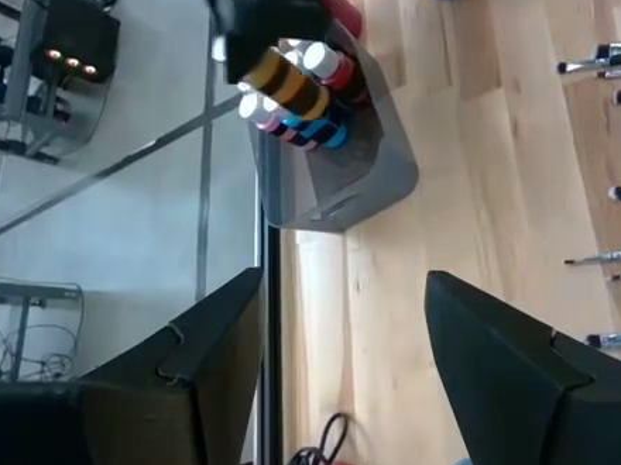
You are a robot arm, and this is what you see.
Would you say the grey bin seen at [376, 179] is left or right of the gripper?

Right

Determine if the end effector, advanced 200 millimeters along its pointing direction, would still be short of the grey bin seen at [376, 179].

Yes

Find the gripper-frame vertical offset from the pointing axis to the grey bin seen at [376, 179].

Down by 47 millimeters

